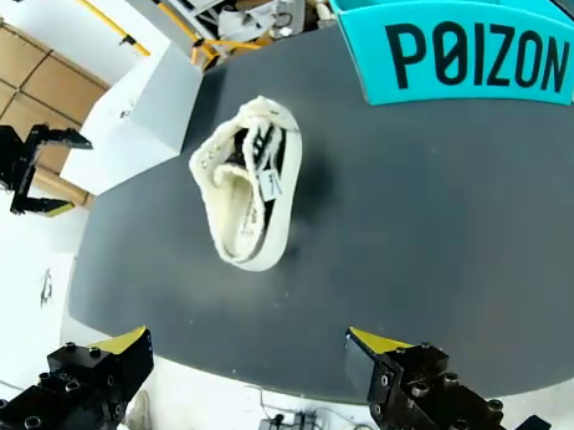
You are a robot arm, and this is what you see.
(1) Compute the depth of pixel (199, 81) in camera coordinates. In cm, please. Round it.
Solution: The depth is 60 cm.
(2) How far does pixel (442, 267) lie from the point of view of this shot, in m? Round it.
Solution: 0.23 m or so.
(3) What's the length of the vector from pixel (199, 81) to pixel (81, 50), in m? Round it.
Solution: 1.48 m
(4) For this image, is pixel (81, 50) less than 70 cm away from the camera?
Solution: no
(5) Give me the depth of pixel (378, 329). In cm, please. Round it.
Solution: I'd estimate 24 cm.
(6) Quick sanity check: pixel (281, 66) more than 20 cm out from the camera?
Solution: yes
